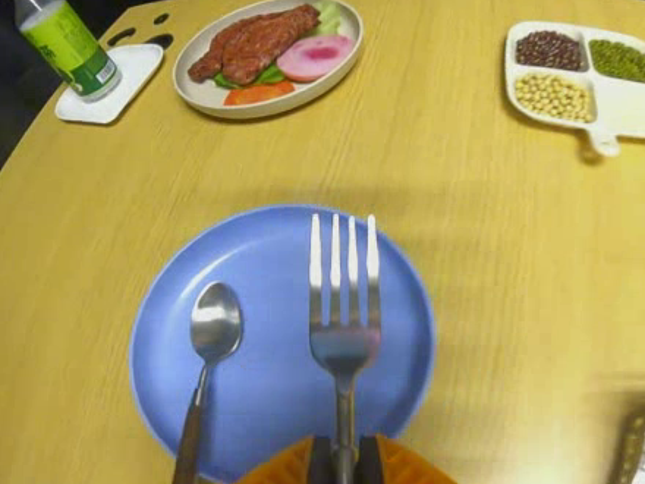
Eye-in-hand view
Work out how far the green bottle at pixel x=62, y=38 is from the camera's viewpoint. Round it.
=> 46 centimetres
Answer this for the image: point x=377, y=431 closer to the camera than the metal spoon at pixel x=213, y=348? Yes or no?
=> Yes
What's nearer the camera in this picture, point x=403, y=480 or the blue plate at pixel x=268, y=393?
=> Point x=403, y=480
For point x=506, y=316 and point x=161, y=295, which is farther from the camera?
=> Point x=161, y=295
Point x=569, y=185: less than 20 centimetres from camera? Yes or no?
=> No
